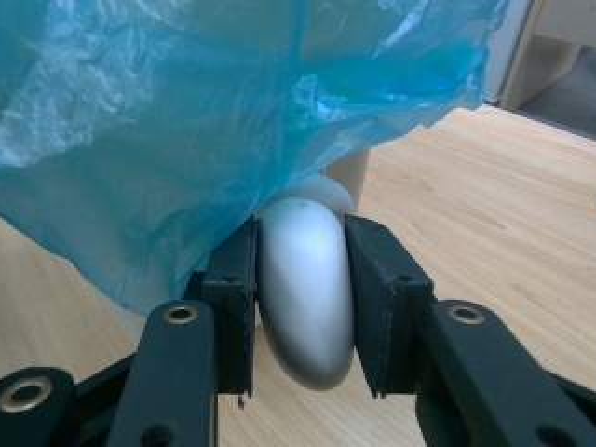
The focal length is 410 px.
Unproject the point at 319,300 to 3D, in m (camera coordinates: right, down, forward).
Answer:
(0.004, 0.016, 0.084)

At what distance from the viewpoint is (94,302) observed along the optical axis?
0.310 metres

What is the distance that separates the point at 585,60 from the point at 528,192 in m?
1.946

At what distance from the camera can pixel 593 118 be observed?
156.2cm

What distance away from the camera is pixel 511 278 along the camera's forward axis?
321 millimetres

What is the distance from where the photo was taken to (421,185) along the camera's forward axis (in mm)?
405

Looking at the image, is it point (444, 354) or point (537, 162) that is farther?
point (537, 162)

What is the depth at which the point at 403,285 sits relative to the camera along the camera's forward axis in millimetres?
73

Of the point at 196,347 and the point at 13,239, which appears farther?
the point at 13,239

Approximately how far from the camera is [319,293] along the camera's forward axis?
8.4 cm

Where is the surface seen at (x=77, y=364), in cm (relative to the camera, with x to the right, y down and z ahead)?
(-15.5, 9.9, 27.2)

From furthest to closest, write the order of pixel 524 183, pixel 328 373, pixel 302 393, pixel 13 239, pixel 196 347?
1. pixel 524 183
2. pixel 13 239
3. pixel 302 393
4. pixel 328 373
5. pixel 196 347

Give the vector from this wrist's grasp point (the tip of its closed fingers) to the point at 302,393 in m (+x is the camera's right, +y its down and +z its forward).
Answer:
(0.003, 0.102, 0.146)

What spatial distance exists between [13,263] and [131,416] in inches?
14.90

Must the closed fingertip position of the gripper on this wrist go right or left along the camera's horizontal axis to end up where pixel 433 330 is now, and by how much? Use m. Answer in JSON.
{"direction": "right", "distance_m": 0.023}

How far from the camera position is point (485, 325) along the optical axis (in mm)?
68

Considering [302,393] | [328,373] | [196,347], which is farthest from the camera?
[302,393]

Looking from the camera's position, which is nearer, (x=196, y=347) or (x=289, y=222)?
(x=196, y=347)

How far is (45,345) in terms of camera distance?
284 mm

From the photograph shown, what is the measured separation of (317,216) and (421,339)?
0.035m

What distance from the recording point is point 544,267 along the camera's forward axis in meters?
0.329

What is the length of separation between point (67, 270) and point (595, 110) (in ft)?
6.163

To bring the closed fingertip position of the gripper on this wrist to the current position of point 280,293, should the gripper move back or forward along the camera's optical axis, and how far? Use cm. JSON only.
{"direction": "back", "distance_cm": 2.7}

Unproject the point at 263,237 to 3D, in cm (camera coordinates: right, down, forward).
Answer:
(-0.8, 0.3, 9.3)

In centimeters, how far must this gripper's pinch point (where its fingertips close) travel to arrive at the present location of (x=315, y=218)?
2.1

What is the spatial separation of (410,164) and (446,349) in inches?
15.19

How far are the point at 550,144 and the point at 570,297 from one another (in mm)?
208
